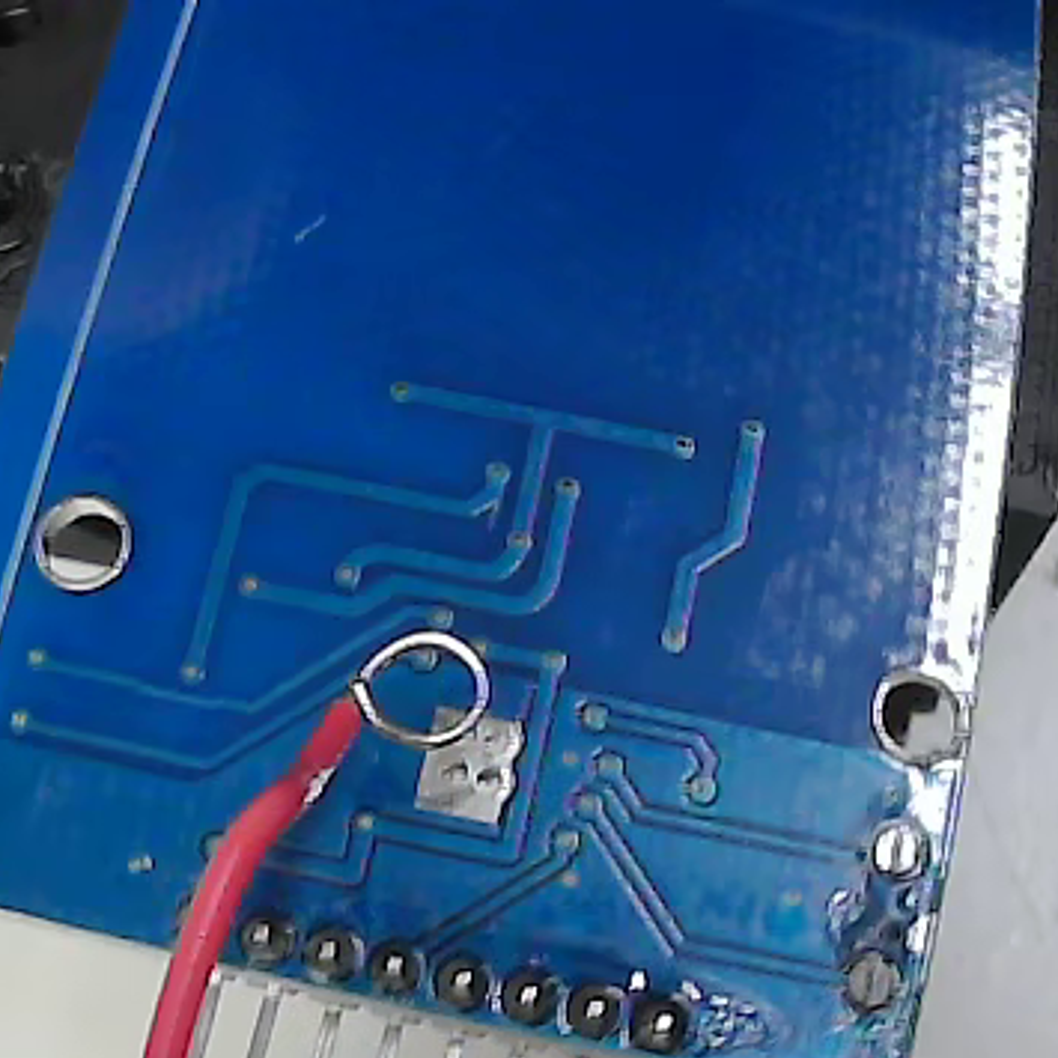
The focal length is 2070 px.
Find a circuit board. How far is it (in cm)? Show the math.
Location: (561, 335)
Edges: (6, 373), (990, 560)
Size in pixels = √((990 − 6)² + (560 − 373)²) = 1002 px
Physical size ≈ 8.3 cm
Distance from the camera = focal length × physical size ÷ size in pixels = 2070 × 8.3 ÷ 1002 = 17.1 cm
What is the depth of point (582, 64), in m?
0.173
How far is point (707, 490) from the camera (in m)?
0.161
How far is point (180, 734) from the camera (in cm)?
16.1
